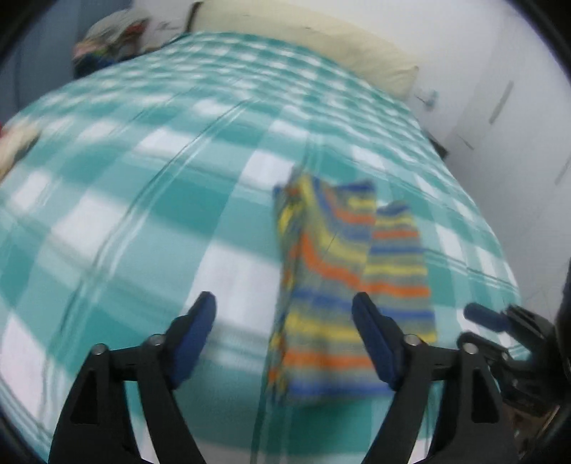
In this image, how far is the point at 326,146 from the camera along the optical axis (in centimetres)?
38.1

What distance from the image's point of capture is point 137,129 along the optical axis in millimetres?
271

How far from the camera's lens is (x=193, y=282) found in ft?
0.543

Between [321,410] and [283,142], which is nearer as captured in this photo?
[321,410]

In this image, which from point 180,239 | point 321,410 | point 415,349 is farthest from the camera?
point 180,239

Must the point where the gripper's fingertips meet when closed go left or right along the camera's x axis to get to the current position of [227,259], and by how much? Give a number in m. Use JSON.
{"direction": "left", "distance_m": 0.048}

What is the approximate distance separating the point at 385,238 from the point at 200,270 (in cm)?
21.5

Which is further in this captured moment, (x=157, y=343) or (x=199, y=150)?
(x=199, y=150)

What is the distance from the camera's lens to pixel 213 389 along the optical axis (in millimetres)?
119

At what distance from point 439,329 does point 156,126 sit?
508mm

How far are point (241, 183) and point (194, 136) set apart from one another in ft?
0.430

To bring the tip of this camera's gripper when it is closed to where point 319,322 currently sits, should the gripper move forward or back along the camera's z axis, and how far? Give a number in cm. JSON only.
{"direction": "forward", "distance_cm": 3.8}

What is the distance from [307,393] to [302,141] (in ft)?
1.235

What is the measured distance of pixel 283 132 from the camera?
0.379 meters

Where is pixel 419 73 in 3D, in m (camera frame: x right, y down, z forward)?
(1.079, -1.278, 1.110)

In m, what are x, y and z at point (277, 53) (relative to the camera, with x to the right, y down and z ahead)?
(-0.029, -1.054, 0.942)

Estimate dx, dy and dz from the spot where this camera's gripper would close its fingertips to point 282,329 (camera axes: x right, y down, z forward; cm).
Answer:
(0.1, 3.8, 2.9)

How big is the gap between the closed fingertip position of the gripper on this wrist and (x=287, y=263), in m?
0.071

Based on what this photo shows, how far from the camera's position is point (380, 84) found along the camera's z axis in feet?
3.715

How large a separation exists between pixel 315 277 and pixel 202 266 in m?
0.098

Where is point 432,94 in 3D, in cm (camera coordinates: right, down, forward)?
(123.6, -116.8, 121.0)

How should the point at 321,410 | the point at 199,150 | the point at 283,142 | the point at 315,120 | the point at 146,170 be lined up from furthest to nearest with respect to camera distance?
the point at 315,120 > the point at 283,142 > the point at 199,150 > the point at 146,170 > the point at 321,410

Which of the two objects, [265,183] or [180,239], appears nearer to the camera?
[180,239]

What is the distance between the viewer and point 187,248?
18.2cm

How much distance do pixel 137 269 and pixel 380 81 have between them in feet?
5.427

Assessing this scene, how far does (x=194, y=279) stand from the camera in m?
0.168

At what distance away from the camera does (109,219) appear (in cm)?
16.9
